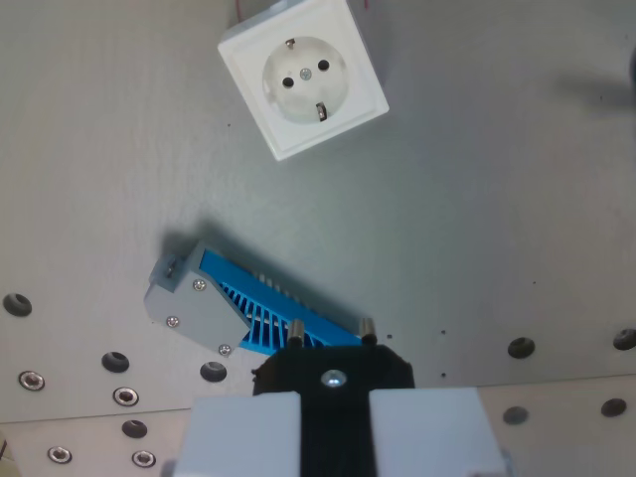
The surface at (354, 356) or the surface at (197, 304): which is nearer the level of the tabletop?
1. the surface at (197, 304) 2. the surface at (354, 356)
1
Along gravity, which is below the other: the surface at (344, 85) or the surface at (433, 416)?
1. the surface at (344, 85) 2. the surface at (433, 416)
1
